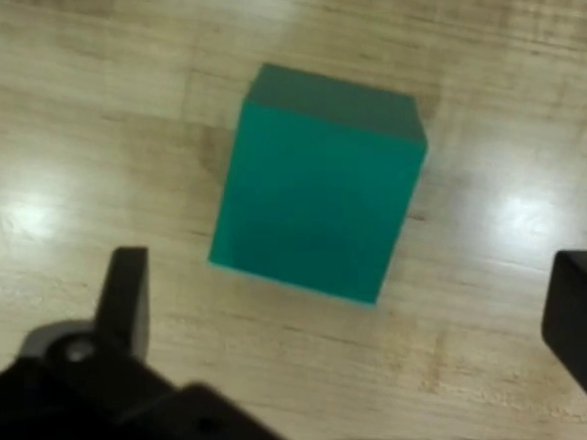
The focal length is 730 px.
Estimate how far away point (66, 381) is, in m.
0.10
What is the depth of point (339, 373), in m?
0.25
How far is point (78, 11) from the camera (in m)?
0.21
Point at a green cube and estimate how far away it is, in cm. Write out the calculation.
Location: (331, 141)
Edges: (230, 160), (408, 204)
Size in pixels = √((408 - 230)² + (204 - 160)²) = 183 px
Real size ≈ 4.2 cm
Depth = focal length · real size / size in pixels = 730 · 4.2 / 183 = 16.8 cm
